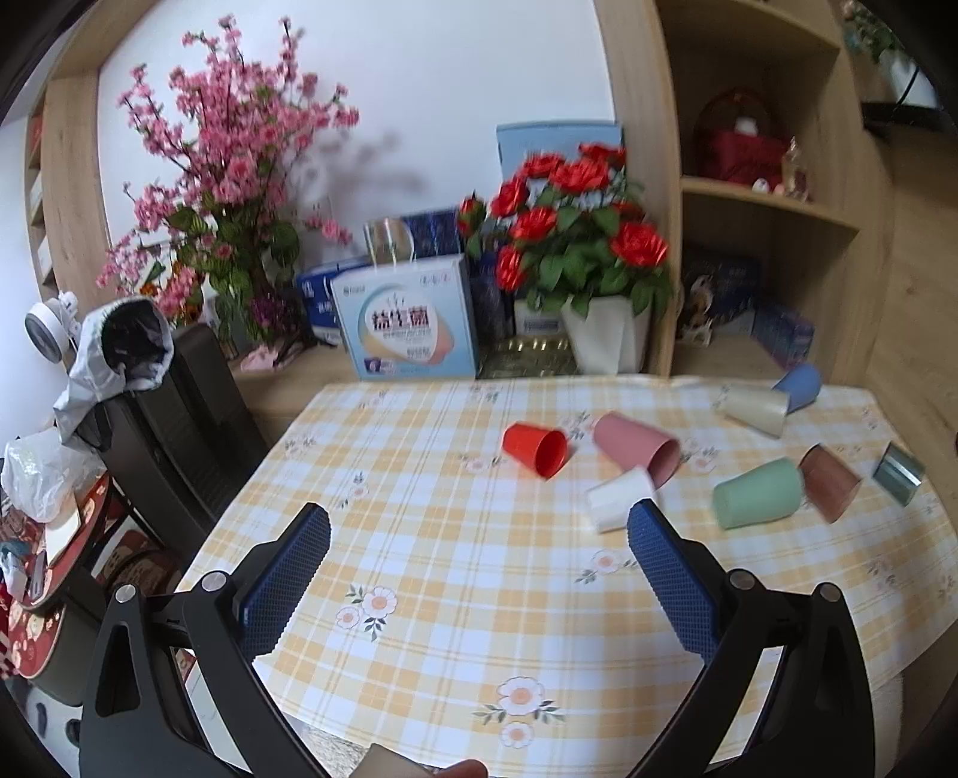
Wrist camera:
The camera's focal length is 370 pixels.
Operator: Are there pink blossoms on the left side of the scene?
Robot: Yes, there are.
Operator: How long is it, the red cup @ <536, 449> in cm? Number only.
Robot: 9.0
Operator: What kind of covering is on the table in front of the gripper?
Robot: The table is covered with a yellow and white checked cloth decorated with flowers.
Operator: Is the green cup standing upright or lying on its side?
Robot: The green cup is lying on its side.
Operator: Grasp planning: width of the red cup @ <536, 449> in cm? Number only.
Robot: 5.6
